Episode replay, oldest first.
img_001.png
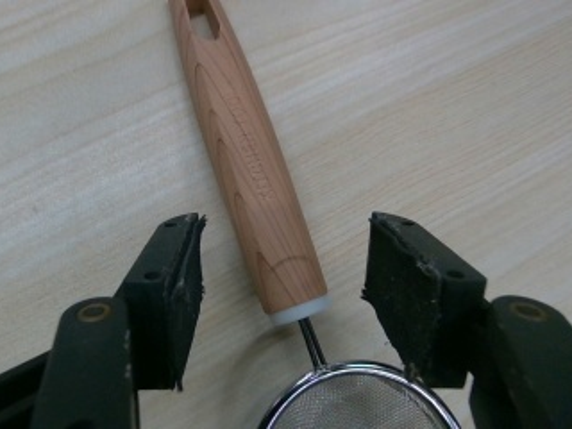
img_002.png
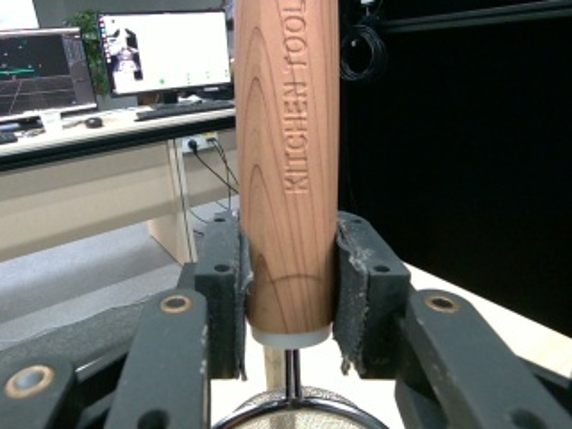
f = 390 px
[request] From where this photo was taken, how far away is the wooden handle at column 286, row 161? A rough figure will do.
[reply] Around 9cm.
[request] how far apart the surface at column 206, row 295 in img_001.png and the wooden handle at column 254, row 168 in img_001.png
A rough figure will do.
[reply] Close to 5cm.
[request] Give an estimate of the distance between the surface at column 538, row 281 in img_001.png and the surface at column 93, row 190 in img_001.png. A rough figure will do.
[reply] About 18cm, straight-line.
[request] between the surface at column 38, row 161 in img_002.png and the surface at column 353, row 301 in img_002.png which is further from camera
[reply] The surface at column 38, row 161 in img_002.png is further away.
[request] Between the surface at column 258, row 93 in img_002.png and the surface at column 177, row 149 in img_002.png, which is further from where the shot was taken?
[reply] The surface at column 177, row 149 in img_002.png, I'd say.
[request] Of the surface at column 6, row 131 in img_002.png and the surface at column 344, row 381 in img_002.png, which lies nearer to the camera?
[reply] The surface at column 344, row 381 in img_002.png is in front.
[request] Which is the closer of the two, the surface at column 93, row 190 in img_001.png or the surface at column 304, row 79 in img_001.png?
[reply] It looks like the surface at column 93, row 190 in img_001.png is nearer.
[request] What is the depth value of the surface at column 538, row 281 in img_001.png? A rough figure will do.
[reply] 17cm, roughly.
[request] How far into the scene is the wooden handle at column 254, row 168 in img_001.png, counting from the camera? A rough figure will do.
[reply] Its depth is about 12cm.
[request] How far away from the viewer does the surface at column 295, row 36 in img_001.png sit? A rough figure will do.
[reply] Estimated at 15cm.
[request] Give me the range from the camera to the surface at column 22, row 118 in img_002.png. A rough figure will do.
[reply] About 165cm.
